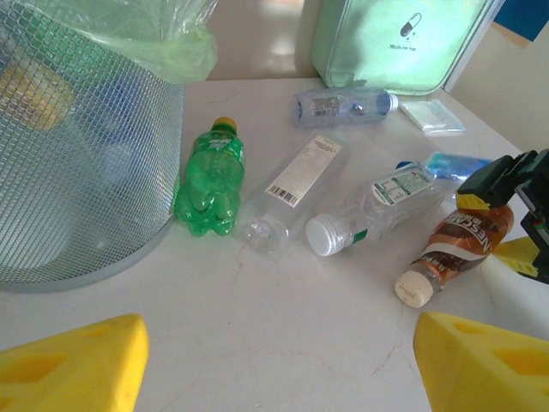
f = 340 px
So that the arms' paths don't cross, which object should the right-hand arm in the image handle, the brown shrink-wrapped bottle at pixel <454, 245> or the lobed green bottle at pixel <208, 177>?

The brown shrink-wrapped bottle

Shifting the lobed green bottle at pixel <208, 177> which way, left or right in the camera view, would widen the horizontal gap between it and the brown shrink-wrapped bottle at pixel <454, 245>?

Left

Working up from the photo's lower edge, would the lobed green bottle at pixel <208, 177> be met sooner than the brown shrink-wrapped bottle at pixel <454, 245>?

No

